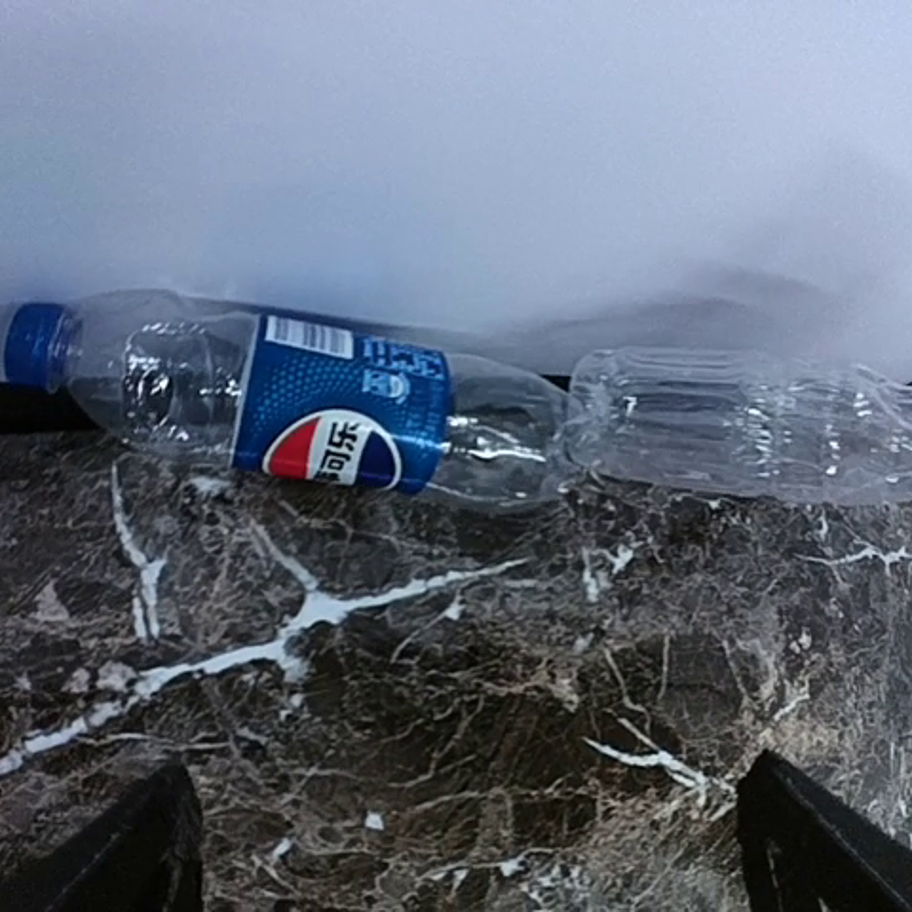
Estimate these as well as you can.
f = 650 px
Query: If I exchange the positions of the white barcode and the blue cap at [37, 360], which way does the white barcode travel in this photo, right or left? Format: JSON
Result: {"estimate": "left"}
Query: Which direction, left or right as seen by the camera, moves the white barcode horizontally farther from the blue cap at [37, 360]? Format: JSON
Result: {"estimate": "right"}
